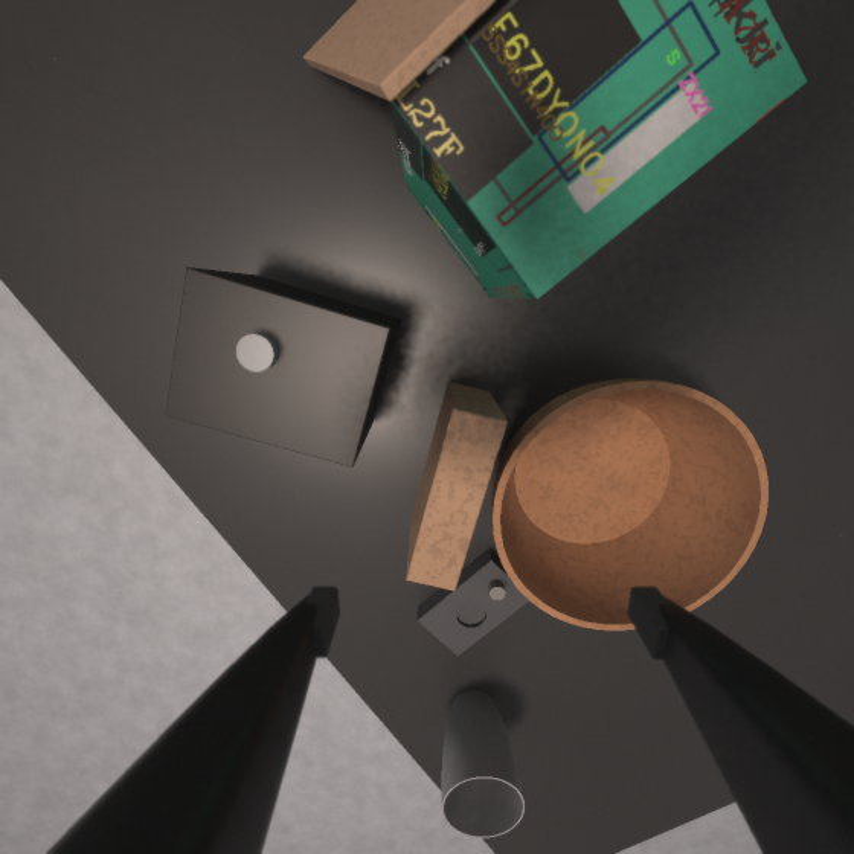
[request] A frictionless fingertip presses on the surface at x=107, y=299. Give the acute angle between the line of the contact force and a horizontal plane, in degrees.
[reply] 90
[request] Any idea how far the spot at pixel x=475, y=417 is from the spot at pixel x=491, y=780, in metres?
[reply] 0.263
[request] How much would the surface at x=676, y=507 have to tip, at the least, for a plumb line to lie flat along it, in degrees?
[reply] 26
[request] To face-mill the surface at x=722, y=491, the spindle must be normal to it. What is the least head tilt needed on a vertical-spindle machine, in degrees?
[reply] 74
